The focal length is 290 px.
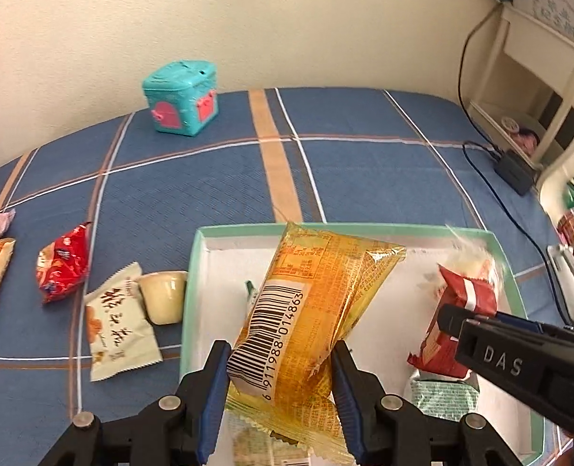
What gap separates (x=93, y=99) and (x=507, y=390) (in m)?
0.596

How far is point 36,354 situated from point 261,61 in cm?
50.5

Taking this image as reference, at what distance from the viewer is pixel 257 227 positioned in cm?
23.3

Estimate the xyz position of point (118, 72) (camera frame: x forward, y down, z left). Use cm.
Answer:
(37.1, -28.0, 27.0)

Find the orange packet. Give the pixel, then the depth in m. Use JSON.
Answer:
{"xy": [316, 309], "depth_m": 0.110}

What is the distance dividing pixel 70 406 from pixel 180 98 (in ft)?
1.105

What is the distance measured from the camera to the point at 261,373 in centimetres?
10.2

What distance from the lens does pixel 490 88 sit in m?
0.478

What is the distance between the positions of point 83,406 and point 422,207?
0.378m

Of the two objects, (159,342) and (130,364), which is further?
(159,342)

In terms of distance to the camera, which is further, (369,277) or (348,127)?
(348,127)

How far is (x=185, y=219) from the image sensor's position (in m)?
0.268

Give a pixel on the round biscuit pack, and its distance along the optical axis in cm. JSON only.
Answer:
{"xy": [269, 461], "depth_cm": 13.5}

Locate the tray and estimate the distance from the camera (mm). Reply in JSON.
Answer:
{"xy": [194, 328], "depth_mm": 190}

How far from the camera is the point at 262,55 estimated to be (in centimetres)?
42.1

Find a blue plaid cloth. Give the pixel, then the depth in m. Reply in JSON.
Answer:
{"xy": [349, 172], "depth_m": 0.316}

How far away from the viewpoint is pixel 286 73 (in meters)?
0.452

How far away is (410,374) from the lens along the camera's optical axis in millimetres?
192

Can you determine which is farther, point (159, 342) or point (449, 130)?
point (449, 130)

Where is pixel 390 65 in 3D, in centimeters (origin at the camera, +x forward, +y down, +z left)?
(46.1, -32.3, -19.5)

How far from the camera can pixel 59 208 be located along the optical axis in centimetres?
27.5
